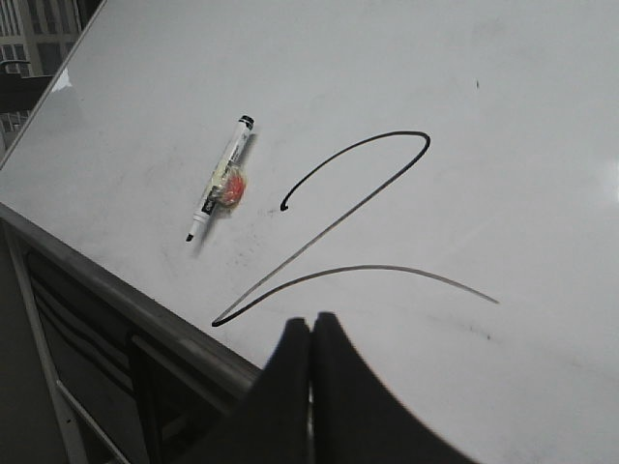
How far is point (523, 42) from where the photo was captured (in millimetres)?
360

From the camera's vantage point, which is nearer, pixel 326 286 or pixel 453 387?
pixel 453 387

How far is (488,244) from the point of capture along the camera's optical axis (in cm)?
30.9

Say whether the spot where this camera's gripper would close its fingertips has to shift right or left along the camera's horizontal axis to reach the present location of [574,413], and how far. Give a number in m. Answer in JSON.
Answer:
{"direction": "right", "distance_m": 0.135}

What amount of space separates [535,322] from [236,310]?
0.768ft

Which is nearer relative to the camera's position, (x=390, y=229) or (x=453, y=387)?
(x=453, y=387)

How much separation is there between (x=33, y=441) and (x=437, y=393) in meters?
1.099

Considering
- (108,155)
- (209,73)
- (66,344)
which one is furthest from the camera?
(66,344)

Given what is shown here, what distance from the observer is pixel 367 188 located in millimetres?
383

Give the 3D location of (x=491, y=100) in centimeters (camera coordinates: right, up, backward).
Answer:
(13.2, 9.0, -35.4)

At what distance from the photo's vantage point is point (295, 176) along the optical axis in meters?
0.435

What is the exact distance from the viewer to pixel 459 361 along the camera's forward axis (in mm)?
289

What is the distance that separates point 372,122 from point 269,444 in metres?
0.369

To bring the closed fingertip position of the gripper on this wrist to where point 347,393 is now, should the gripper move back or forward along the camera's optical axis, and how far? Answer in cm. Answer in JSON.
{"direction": "back", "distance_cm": 3.9}

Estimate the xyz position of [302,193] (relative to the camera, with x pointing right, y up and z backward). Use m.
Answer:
(-0.010, 0.025, -0.421)

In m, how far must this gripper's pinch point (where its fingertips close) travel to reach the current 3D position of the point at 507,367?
0.199

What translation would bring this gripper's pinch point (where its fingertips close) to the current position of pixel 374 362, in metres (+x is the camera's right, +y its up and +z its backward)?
(0.041, -0.063, -0.201)

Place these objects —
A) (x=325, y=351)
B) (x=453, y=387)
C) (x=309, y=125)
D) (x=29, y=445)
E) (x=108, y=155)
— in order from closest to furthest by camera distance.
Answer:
(x=325, y=351) < (x=453, y=387) < (x=309, y=125) < (x=108, y=155) < (x=29, y=445)

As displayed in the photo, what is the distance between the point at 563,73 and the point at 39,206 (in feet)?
2.237

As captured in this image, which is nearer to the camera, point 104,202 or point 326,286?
point 326,286

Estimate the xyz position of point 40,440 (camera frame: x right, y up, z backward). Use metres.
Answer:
(-0.609, -0.487, -1.062)

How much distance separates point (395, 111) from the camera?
0.401m

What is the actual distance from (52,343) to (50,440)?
1.073 ft

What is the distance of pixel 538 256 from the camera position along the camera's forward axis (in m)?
0.289

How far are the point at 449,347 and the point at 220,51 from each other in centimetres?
46.3

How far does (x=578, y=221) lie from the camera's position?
0.286 m

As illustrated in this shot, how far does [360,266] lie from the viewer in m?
0.356
